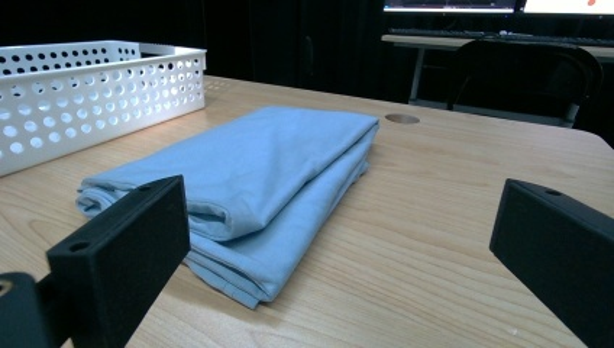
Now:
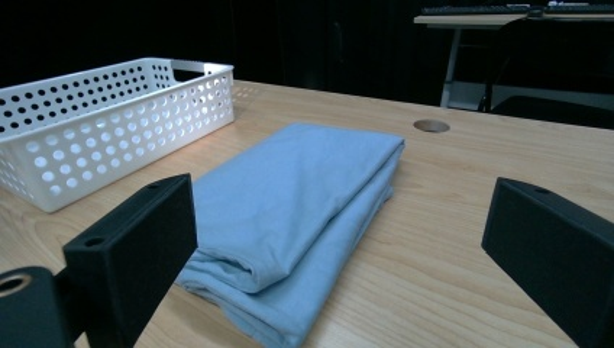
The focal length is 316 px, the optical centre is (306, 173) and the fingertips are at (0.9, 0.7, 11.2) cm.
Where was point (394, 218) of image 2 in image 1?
[370, 189]
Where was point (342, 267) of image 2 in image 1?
[319, 227]
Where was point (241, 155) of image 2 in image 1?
[214, 129]
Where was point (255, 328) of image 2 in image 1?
[227, 279]
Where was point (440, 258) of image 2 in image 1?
[418, 223]
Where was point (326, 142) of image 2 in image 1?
[301, 120]
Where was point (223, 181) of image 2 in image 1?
[194, 149]
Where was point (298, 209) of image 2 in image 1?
[273, 172]
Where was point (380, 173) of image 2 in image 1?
[356, 146]
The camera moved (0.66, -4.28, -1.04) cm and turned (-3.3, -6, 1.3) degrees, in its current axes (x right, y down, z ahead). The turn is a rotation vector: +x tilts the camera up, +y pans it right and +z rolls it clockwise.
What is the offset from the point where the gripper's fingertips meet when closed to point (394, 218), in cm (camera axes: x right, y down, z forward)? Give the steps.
In image 1: (370, 189)
Lens distortion: small
With the camera's turn undone = (370, 189) rotated by (3.3, 6, -1.3) degrees = (405, 169)
Parallax in y = 169 - 218 = -49 px
Pixels from centre = 169 - 173 = -4 px
Depth = (focal length × move down - pixels from centre × move ahead) / parallax = (316 × (-4.28) - (-4) × (-1.04)) / (-49) = (-1352.48 - 4.16) / (-49) = -1356.64 / (-49) = 27.7 cm
Right of the camera = (x - centre x) × depth / focal length = (394 - 306) × 27.7 / 316 = 7.7 cm
Down from the camera = (y - centre y) × depth / focal length = (218 - 173) × 27.7 / 316 = 3.9 cm
From the fingertips = (right, down, depth) - fingertips = (7.7, 3.9, 27.7) - (0.9, 0.7, 11.2) = (6.8, 3.2, 16.5) cm
Between the fingers? no
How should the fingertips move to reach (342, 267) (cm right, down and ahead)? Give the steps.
In image 1: (319, 227)
Lens distortion: small
With the camera's turn undone = (319, 227) rotated by (3.3, 6, -1.3) degrees = (353, 208)
Parallax in y = 208 - 267 = -59 px
Pixels from centre = 208 - 173 = 35 px
Depth = (focal length × move down - pixels from centre × move ahead) / parallax = (316 × (-4.28) - 35 × (-1.04)) / (-59) = (-1352.48 - (-36.4)) / (-59) = -1316.08 / (-59) = 22.3 cm
Right of the camera = (x - centre x) × depth / focal length = (342 - 306) × 22.3 / 316 = 2.5 cm
Down from the camera = (y - centre y) × depth / focal length = (267 - 173) × 22.3 / 316 = 6.6 cm
From the fingertips = (right, down, depth) - fingertips = (2.5, 6.6, 22.3) - (0.9, 0.7, 11.2) = (1.6, 5.9, 11.1) cm
Between the fingers? no
